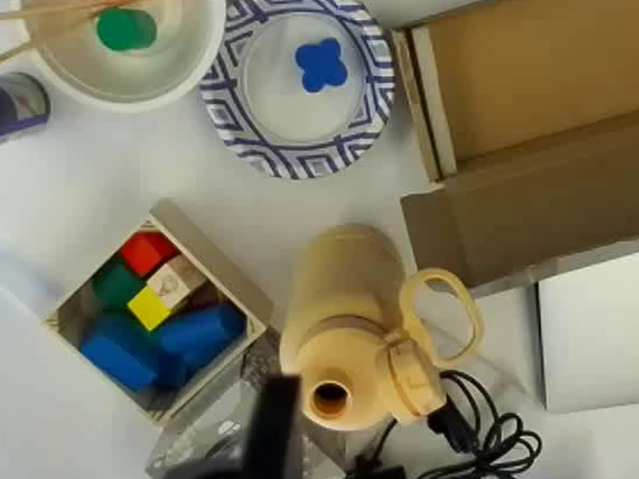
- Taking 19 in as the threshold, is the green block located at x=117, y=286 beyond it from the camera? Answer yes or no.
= yes
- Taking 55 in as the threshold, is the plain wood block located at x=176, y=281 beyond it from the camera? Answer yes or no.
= no
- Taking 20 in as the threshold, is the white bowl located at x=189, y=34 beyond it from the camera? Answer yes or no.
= yes
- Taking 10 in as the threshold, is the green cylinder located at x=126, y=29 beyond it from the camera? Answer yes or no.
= yes
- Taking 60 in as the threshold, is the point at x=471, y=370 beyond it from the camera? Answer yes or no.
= no
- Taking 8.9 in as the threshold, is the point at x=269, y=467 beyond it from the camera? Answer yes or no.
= no
